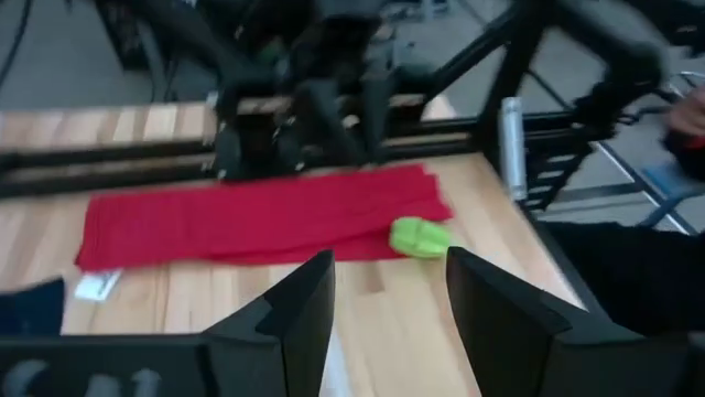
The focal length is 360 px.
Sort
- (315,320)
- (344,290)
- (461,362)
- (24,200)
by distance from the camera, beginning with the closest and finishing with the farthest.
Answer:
(315,320) → (461,362) → (344,290) → (24,200)

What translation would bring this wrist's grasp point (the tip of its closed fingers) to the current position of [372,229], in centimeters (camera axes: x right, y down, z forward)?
(1.1, 1.7, 35.2)

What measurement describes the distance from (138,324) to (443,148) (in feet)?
1.575

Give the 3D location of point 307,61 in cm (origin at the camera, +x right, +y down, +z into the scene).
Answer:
(-4.2, -12.1, 30.7)

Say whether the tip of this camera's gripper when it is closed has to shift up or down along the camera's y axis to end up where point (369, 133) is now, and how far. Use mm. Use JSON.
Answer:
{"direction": "up", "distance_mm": 76}

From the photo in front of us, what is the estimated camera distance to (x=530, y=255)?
1.560 feet

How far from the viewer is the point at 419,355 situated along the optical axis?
1.232ft

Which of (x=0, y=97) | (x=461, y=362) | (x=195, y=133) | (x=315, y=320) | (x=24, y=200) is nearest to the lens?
(x=315, y=320)

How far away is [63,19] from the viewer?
2417mm

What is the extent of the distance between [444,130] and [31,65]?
8.456 ft

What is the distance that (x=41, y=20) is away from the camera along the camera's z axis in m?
2.384

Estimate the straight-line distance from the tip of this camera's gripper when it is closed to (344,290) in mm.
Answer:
320

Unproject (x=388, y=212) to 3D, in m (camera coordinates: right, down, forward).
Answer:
(0.043, 0.014, 0.479)

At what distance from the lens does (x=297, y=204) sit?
48.3 centimetres

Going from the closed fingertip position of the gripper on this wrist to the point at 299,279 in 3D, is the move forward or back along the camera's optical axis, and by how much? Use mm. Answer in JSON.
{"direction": "back", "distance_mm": 27}

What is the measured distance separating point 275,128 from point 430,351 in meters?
0.331

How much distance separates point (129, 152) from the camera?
509 mm

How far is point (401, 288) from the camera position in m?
0.426

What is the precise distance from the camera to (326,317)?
9.0cm

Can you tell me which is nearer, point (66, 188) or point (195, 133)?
point (66, 188)

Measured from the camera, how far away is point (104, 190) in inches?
18.81

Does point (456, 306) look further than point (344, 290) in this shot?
No

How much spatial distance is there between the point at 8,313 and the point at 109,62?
231.6 cm

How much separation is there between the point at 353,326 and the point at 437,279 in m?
0.122

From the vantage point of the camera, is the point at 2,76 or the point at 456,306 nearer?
the point at 456,306

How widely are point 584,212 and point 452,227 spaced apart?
5.174 feet

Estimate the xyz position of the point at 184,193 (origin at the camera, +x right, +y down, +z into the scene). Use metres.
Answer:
(-0.229, -0.011, 0.473)
